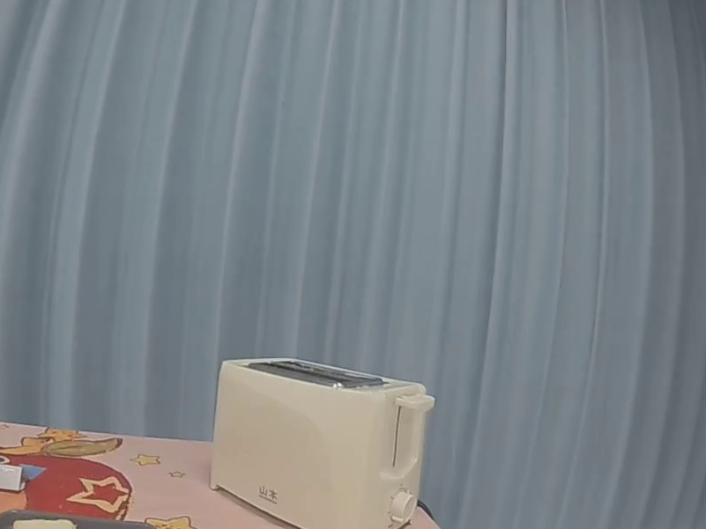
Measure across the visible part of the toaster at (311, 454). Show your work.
True size: about 23.7 cm
Opposite edges: (213, 435), (420, 476)
Size in the image = sqrt((420 - 213)^2 + (476 - 435)^2) = 211 px
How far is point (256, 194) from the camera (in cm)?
117.5
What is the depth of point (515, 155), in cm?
130.0
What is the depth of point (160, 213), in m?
1.12
